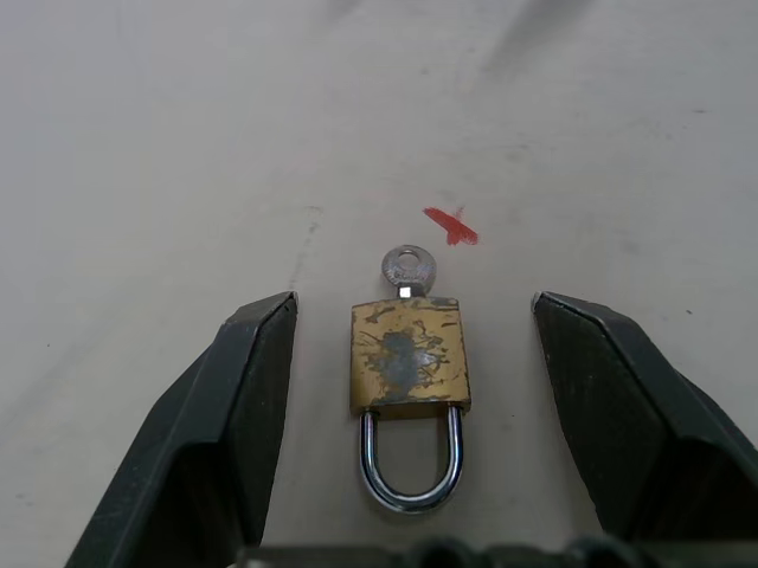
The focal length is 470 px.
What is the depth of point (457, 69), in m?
0.139
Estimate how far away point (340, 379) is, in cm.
9.4
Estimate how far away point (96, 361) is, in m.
0.097
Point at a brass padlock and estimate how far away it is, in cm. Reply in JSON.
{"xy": [409, 372], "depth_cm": 8.5}
